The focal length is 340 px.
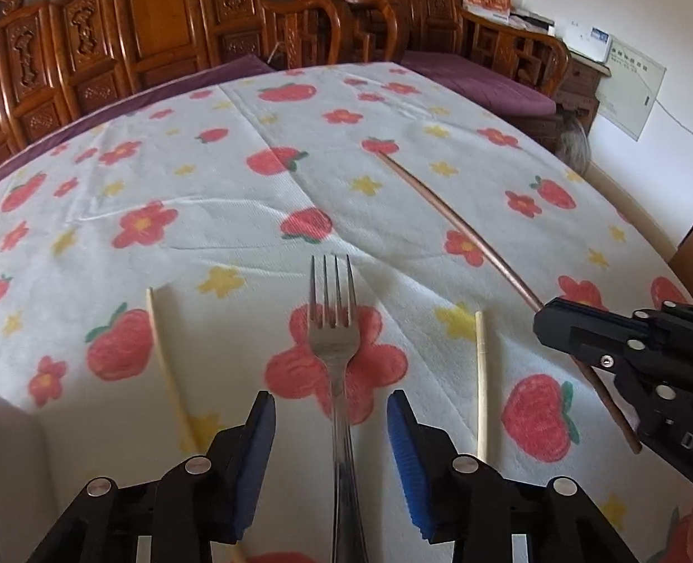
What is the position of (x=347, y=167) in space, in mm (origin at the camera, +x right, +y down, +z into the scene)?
(2, -97, 282)

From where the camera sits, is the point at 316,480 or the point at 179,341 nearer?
the point at 316,480

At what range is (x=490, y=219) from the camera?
0.820 ft

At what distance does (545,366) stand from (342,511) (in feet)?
0.45

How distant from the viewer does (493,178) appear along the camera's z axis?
291 mm

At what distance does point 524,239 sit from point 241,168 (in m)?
0.24

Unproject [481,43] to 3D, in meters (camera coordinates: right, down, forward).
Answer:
(0.545, -0.967, 1.054)

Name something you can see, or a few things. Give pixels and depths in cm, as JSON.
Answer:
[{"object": "pale chopstick", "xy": [168, 376], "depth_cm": 15.4}, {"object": "steel fork", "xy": [333, 348], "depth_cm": 16.9}]

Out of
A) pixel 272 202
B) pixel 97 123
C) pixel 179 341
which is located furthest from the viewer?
pixel 97 123

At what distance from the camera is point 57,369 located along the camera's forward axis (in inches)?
5.86

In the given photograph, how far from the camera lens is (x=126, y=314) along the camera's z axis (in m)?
0.18

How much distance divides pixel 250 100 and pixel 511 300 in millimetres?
384

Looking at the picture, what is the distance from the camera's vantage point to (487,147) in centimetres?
33.4

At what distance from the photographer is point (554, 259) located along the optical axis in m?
0.23

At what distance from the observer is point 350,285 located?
19.5 centimetres

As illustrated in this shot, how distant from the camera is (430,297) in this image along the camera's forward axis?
0.20 meters

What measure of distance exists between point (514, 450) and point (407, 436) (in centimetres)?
8.8

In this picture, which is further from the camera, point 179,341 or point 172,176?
point 172,176
